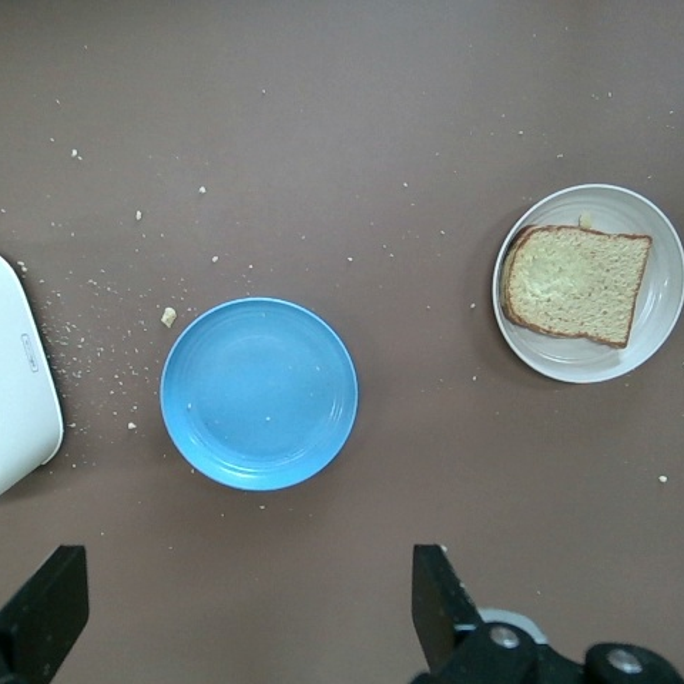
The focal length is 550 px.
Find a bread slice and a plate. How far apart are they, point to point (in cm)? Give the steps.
Bread slice: pixel (572, 278), depth ~ 55.2 cm
Plate: pixel (619, 210), depth ~ 54.9 cm
Gap in the image plane ~ 8.3 cm
Depth gap = 55.2 - 54.9 = 0.3 cm
Total distance = sqrt(gap in the image plane**2 + depth gap**2) = sqrt(8.3**2 + 0.3**2) = 8.3 cm
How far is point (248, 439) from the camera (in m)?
0.578
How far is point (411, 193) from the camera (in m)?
0.555
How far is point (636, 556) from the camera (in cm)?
60.8
